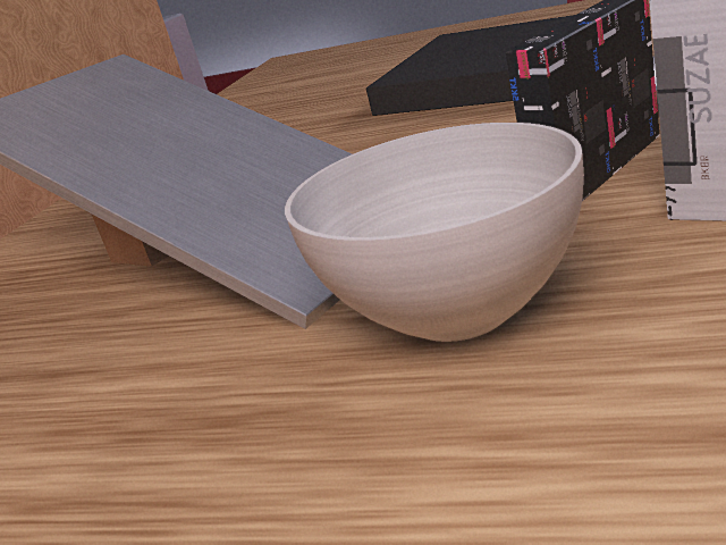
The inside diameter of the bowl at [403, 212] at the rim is 112 millimeters.
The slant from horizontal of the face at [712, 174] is 90 degrees.
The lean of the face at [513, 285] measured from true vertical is 28 degrees.
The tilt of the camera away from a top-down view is 66 degrees.
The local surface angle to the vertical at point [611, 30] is 0 degrees.
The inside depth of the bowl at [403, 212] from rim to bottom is 61 millimeters.
